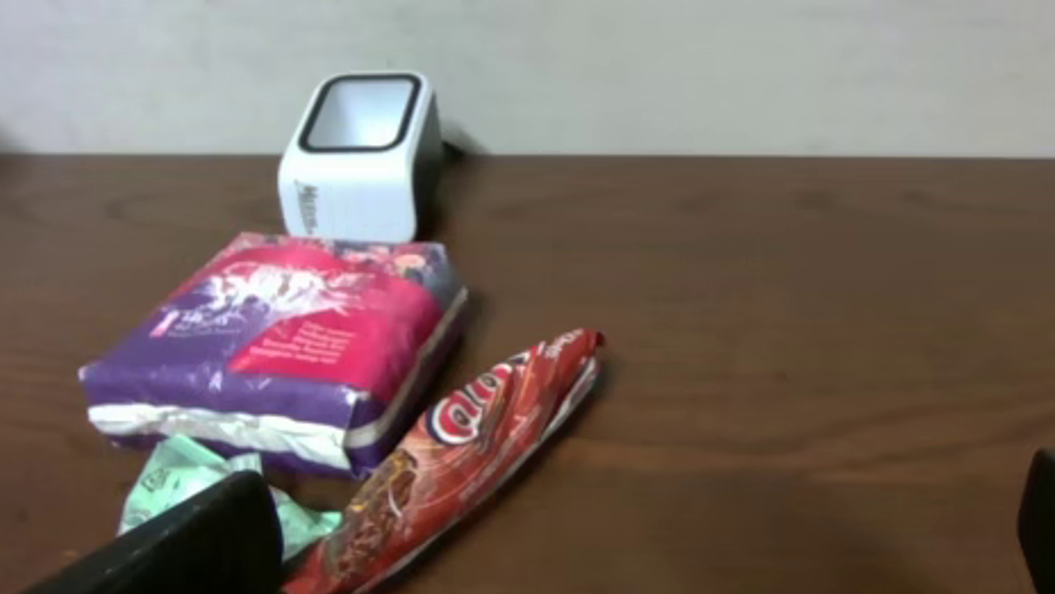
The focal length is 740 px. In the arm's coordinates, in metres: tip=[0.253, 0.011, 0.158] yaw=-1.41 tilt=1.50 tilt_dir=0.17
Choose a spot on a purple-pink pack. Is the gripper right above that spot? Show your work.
Purple-pink pack: at (280, 342)
Spot straight below the gripper: below the image
Error right in the image ≈ -0.153 m
Error up in the image ≈ 0.184 m
Image right, in the arm's axes = (cos(yaw), sin(yaw)) = (cos(-1.41), sin(-1.41)) = (0.160, -0.987)
Image up, in the arm's axes = (-sin(yaw), cos(yaw)) = (0.987, 0.160)
Move = error right × image right + error up × image up = -0.153 × (0.160, -0.987) + 0.184 × (0.987, 0.160) = (0.157, 0.180) m
New position = tip + move = (0.253, 0.011) + (0.157, 0.180) = (0.410, 0.191) m
Distance to move = √(0.157² + 0.180²) = 0.239 m
Lined up (within 0.02 m)? 0.239 ≥ 0.02, so no
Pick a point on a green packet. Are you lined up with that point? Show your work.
Green packet: at (176, 469)
Spot straight below the gripper: below the image
Error right in the image ≈ -0.182 m
Error up in the image ≈ 0.139 m
Image right, in the arm's axes = (cos(yaw), sin(yaw)) = (cos(-1.41), sin(-1.41)) = (0.160, -0.987)
Image up, in the arm's axes = (-sin(yaw), cos(yaw)) = (0.987, 0.160)
Move = error right × image right + error up × image up = -0.182 × (0.160, -0.987) + 0.139 × (0.987, 0.160) = (0.108, 0.202) m
New position = tip + move = (0.253, 0.011) + (0.108, 0.202) = (0.361, 0.213) m
Distance to move = √(0.108² + 0.202²) = 0.229 m
Lined up (within 0.02 m)? 0.229 ≥ 0.02, so no
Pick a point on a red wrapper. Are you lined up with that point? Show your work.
Red wrapper: at (462, 456)
Spot straight below the gripper: below the image
Error right in the image ≈ -0.073 m
Error up in the image ≈ 0.149 m
Image right, in the arm's axes = (cos(yaw), sin(yaw)) = (cos(-1.41), sin(-1.41)) = (0.160, -0.987)
Image up, in the arm's axes = (-sin(yaw), cos(yaw)) = (0.987, 0.160)
Move = error right × image right + error up × image up = -0.073 × (0.160, -0.987) + 0.149 × (0.987, 0.160) = (0.135, 0.096) m
New position = tip + move = (0.253, 0.011) + (0.135, 0.096) = (0.388, 0.107) m
Distance to move = √(0.135² + 0.096²) = 0.166 m
Lined up (within 0.02 m)? 0.166 ≥ 0.02, so no
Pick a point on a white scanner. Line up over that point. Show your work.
White scanner: at (362, 153)
Spot straight below the gripper: below the image
Error right in the image ≈ -0.180 m
Error up in the image ≈ 0.375 m
Image right, in the arm's axes = (cos(yaw), sin(yaw)) = (cos(-1.41), sin(-1.41)) = (0.160, -0.987)
Image up, in the arm's axes = (-sin(yaw), cos(yaw)) = (0.987, 0.160)
Move = error right × image right + error up × image up = -0.180 × (0.160, -0.987) + 0.375 × (0.987, 0.160) = (0.341, 0.238) m
New position = tip + move = (0.253, 0.011) + (0.341, 0.238) = (0.594, 0.249) m
Distance to move = √(0.341² + 0.238²) = 0.416 m
Lined up to begin with (within 0.02 m)? 0.416 ≥ 0.02, so no
